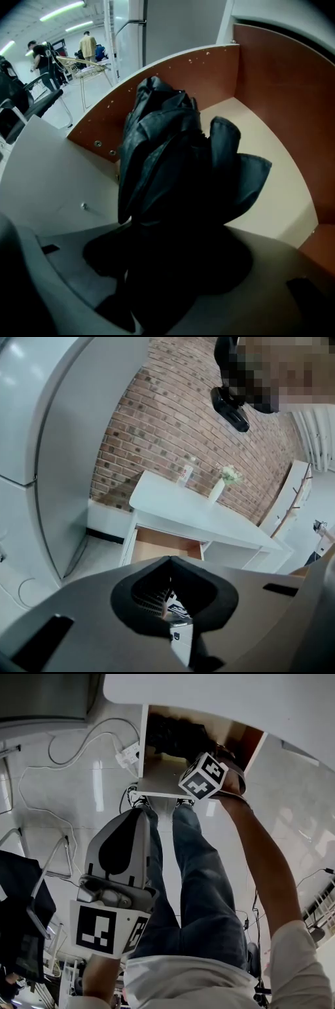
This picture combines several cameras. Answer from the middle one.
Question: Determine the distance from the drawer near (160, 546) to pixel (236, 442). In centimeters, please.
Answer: 102.3 cm.

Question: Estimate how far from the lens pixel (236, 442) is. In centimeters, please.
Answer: 75.1 cm.

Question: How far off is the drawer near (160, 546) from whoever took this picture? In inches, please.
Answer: 17.2 in.

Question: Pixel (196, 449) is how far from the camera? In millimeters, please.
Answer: 737 mm.

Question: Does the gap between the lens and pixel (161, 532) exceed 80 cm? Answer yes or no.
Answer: No.

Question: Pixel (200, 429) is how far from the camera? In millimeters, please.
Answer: 673 mm.

